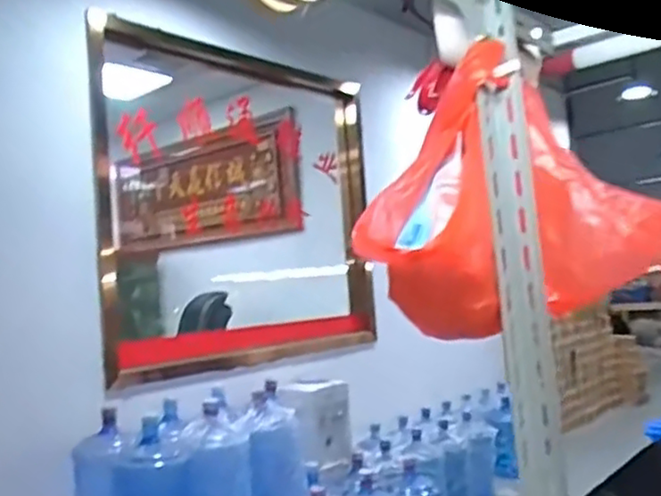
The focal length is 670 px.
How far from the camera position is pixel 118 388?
2.535 m

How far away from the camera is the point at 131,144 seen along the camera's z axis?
2606 mm

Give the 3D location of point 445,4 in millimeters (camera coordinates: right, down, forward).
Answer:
(114, -242, 676)

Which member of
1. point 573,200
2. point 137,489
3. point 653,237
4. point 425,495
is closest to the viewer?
point 653,237

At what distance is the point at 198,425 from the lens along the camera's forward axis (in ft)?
6.920

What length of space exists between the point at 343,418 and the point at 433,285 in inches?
93.75

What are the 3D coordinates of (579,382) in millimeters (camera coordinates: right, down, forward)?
(242, 131, 669)

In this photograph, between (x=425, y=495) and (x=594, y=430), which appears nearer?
(x=594, y=430)

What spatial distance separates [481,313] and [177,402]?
1980mm

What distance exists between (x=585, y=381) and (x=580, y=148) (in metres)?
0.320

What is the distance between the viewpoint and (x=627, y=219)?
0.595 metres

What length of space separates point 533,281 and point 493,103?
0.596 ft

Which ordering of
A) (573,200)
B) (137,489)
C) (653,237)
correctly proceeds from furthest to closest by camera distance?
(137,489) → (573,200) → (653,237)

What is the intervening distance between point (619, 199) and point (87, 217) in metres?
2.417

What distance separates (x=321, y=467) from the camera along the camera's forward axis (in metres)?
2.682

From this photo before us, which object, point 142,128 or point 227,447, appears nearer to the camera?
point 227,447

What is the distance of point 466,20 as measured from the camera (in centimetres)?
69.3

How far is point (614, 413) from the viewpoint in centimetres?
66.0

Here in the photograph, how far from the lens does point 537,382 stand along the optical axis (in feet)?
2.198

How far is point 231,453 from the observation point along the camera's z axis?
2140 mm

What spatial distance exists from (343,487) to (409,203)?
7.201ft

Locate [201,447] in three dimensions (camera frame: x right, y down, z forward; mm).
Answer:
(-401, 618, 2062)

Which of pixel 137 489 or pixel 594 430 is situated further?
pixel 137 489
